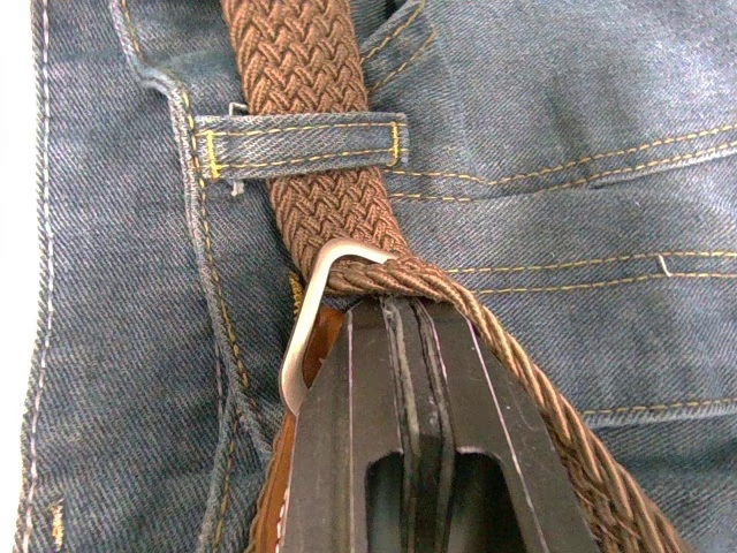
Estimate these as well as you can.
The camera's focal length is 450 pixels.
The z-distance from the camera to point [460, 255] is 10.5 cm.
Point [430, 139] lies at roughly 11.0 cm from the camera.
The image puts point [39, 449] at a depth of 8.6 cm.
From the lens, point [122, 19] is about 11.5 cm away.
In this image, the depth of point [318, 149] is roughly 10.1 cm.
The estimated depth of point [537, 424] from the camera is 6.0 cm.
